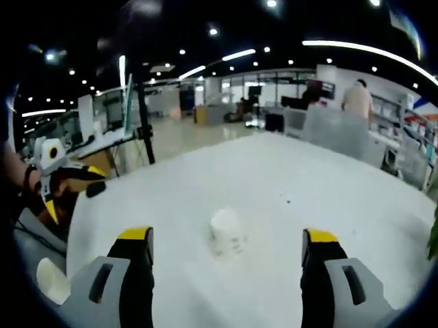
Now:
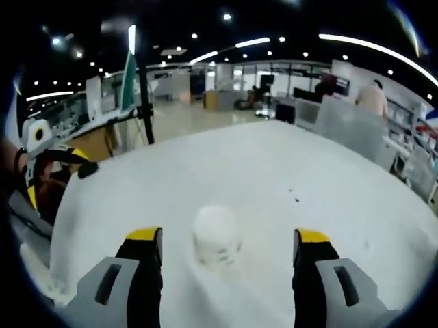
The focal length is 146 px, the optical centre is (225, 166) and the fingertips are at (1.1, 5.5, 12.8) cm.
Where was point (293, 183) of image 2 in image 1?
[285, 188]
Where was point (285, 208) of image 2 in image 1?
[279, 210]
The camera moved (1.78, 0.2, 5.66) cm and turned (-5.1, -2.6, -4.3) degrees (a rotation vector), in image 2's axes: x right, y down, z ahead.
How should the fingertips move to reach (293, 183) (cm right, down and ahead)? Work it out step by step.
Same point in image 1: (285, 188)
Lens distortion: small
Without the rotation = (285, 188) rotated by (5.1, 2.6, 4.3) degrees = (291, 180)
Parallax in y = 180 − 183 = -3 px, too small to triangulate
Depth ≈ 33.0 cm
Right of the camera ≈ 16.8 cm
Down from the camera ≈ 4.3 cm
From the fingertips = (right, down, depth) − fingertips = (16.8, 4.3, 33.0) − (1.1, 5.5, 12.8) = (15.7, -1.2, 20.2) cm
Between the fingers? no
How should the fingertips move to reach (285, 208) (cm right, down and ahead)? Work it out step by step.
Same point in image 1: (279, 210)
Lens distortion: small
Without the rotation = (279, 210) rotated by (5.1, 2.6, 4.3) degrees = (282, 201)
Parallax in y = 201 − 208 = -7 px, too small to triangulate
Depth ≈ 26.1 cm
Right of the camera ≈ 11.7 cm
Down from the camera ≈ 8.4 cm
From the fingertips = (right, down, depth) − fingertips = (11.7, 8.4, 26.1) − (1.1, 5.5, 12.8) = (10.6, 2.9, 13.3) cm
Between the fingers? no
